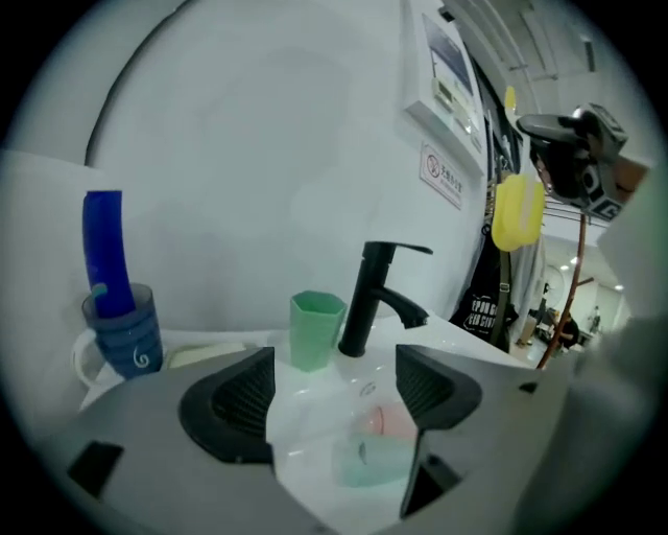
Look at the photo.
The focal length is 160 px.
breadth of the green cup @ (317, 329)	6 centimetres
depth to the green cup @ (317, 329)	17 centimetres
